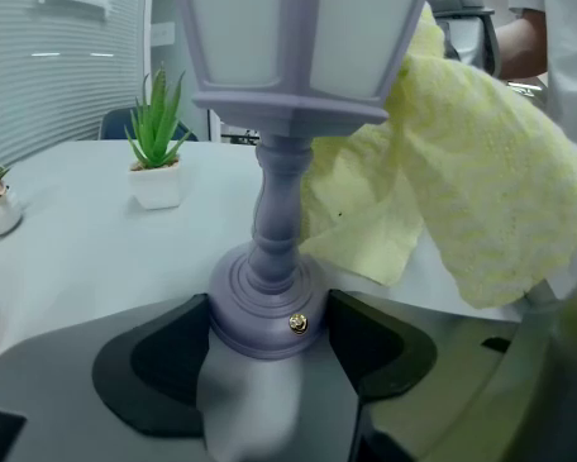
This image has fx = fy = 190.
please estimate depth for point (217, 182) Answer: 229 mm
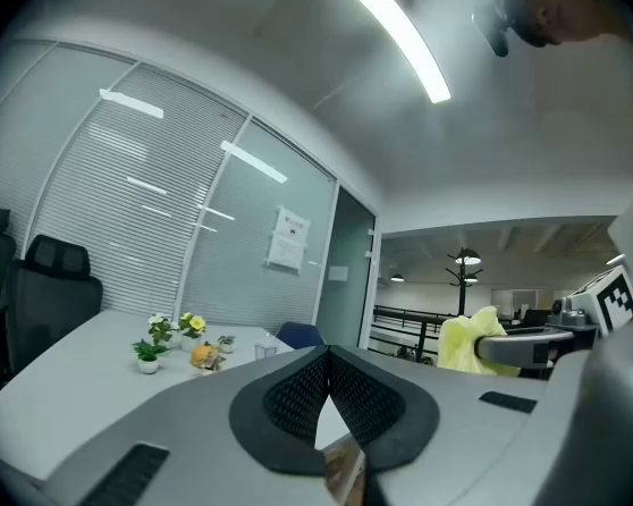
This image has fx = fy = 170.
please estimate depth for point (424, 239) Answer: 2947 mm
